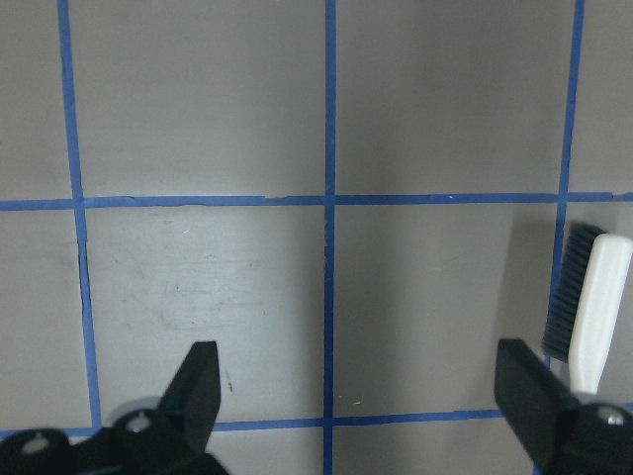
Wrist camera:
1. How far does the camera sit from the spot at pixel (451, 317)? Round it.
Looks like 49 cm.
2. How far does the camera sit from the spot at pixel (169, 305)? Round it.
Looks like 46 cm.
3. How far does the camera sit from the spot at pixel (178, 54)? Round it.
Looks like 42 cm.
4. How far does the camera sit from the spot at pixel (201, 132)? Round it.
Looks like 44 cm.
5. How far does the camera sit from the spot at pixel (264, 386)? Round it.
Looks like 48 cm.
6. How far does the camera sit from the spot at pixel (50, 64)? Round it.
Looks like 42 cm.
